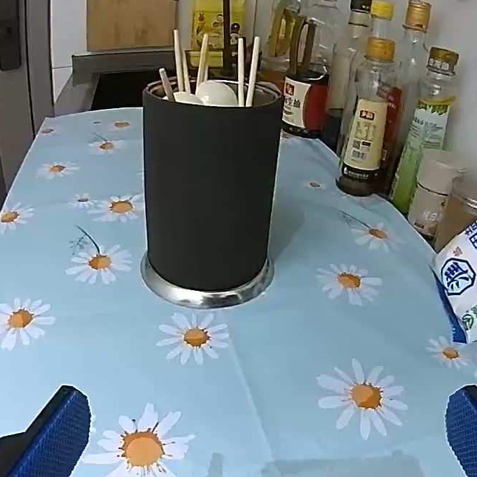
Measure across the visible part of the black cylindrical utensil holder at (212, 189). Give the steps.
Actual size: about 19.6 cm
Edge pixels: (200, 309), (214, 75)
Size in the image = sqrt((214 - 200)^2 + (309 - 75)^2) = 234 px
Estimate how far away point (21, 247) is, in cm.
40.3
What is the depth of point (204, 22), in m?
1.094
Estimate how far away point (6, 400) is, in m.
0.260
